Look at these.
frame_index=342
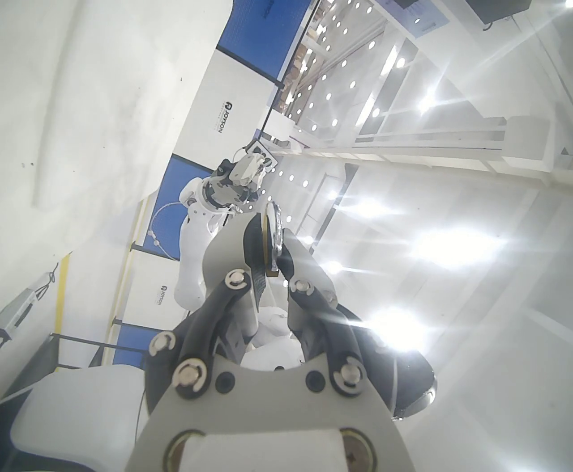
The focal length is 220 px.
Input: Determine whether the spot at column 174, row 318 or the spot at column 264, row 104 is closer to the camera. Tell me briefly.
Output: The spot at column 264, row 104.
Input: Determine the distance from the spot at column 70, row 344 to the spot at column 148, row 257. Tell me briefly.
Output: Estimated: 1.67 meters.
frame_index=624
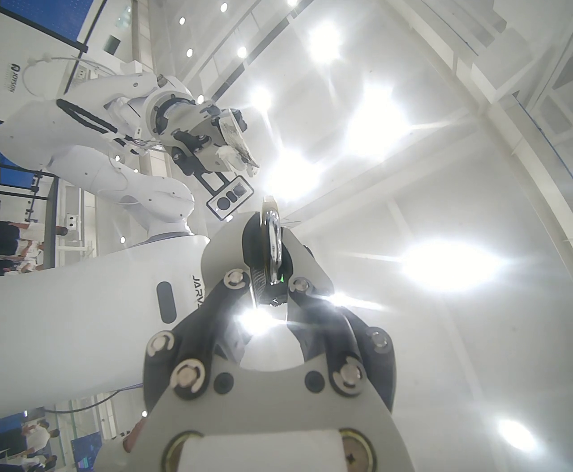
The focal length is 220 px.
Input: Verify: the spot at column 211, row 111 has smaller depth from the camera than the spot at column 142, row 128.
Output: yes
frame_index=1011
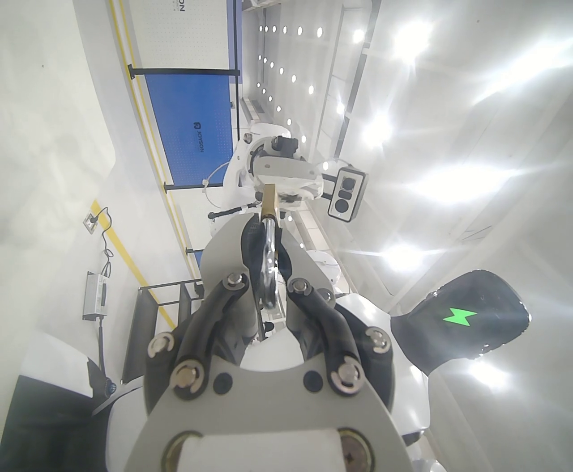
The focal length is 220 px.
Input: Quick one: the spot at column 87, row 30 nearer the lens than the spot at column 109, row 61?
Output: yes
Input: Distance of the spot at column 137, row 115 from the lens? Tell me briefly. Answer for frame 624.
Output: Roughly 0.28 meters.
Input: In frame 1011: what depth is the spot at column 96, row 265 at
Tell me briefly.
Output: Looks like 1.36 meters.
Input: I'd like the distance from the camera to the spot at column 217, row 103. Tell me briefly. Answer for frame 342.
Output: Approximately 2.70 meters.
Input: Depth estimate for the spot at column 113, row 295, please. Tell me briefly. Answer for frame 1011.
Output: 1.54 meters from the camera.
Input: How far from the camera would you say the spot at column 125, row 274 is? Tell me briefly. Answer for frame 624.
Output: Roughly 0.37 meters from the viewpoint.
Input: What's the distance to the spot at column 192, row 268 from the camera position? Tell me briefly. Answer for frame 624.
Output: I'd say 0.41 meters.
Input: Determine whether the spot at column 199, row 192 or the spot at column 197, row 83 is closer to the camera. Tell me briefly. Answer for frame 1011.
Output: The spot at column 197, row 83 is closer.
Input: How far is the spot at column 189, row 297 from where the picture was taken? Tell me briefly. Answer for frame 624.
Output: That's 0.38 meters.
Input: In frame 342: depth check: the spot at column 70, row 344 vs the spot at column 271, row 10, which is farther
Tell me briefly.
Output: I'd go with the spot at column 271, row 10.
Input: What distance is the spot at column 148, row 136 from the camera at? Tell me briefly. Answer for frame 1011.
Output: Roughly 2.70 meters from the viewpoint.
